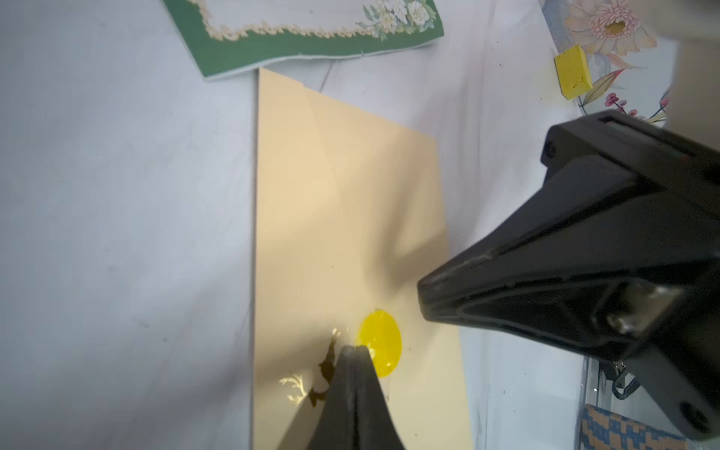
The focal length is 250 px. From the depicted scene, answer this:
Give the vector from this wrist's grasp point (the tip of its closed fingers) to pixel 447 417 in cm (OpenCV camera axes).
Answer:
(4.4, 4.0, 2.8)

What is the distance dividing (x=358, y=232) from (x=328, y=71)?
2.79 inches

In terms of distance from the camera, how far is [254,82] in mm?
94

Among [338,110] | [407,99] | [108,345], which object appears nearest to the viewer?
[108,345]

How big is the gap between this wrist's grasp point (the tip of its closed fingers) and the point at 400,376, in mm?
28

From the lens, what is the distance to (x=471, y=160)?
0.182 metres

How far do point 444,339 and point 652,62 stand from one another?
1.938 feet

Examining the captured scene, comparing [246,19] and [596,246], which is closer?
[596,246]

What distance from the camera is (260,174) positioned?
8.8 centimetres

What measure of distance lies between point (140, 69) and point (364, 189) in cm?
8.4

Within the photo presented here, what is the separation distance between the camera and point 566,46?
456 mm

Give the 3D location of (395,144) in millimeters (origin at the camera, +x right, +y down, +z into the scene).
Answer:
(20, -37, 134)

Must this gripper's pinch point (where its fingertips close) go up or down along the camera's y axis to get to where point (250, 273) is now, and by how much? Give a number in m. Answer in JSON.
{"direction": "up", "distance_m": 0.034}

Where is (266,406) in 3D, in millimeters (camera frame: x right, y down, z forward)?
(-28, 54, 78)

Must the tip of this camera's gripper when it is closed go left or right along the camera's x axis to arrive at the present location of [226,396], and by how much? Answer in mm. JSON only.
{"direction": "left", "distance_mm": 38}

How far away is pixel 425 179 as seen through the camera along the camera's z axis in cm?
14.5

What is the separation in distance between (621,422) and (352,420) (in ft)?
0.901

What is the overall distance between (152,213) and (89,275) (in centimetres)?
1.9

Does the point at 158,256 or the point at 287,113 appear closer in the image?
the point at 158,256

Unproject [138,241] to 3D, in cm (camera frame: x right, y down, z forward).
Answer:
(-5.8, 0.6, 6.7)

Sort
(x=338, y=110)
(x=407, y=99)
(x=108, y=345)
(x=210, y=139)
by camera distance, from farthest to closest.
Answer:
1. (x=407, y=99)
2. (x=338, y=110)
3. (x=210, y=139)
4. (x=108, y=345)

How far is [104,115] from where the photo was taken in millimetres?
67

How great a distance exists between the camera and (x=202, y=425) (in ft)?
0.227

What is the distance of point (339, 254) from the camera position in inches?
4.00

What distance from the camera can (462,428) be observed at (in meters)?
0.128

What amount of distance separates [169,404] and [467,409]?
0.446 feet
